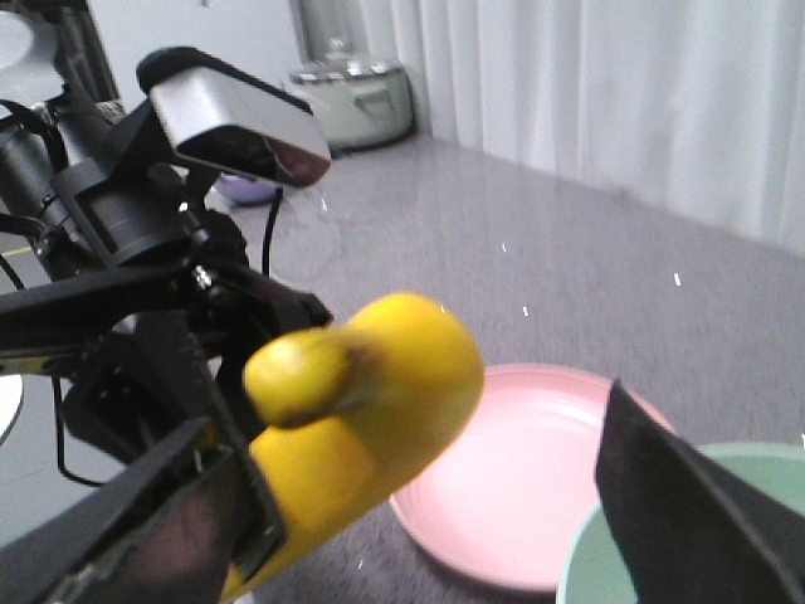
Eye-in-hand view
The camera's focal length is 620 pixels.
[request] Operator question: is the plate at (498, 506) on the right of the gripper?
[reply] yes
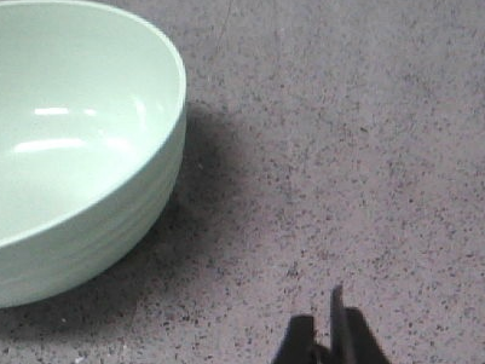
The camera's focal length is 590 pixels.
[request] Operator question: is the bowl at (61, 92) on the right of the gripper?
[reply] no
